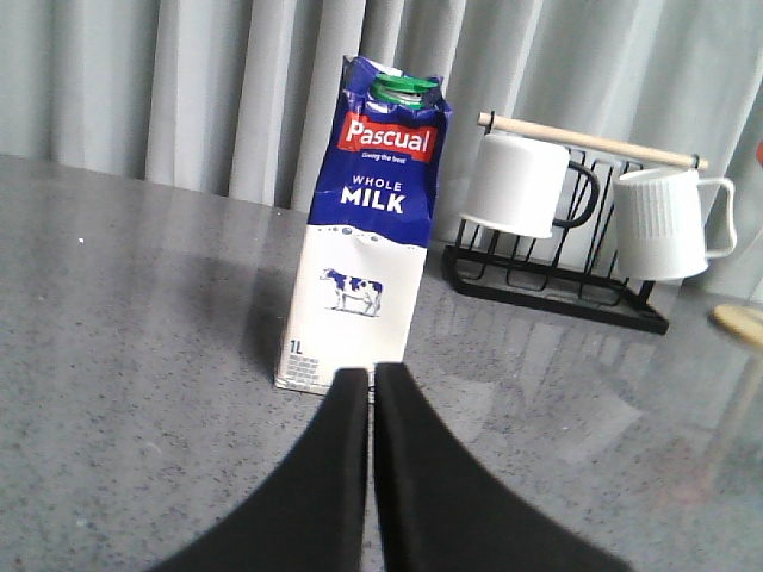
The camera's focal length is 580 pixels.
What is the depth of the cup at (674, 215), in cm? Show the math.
True span ~ 10.6 cm
Edge pixels: (672, 169), (678, 278)
Apparent span = sqrt((678 - 672)**2 + (278 - 169)**2) = 109 px
Depth = focal length * true span / apparent span = 580 * 10.6 / 109 = 56.4 cm
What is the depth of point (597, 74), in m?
0.742
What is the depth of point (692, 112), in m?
0.765
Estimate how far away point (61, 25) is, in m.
0.687
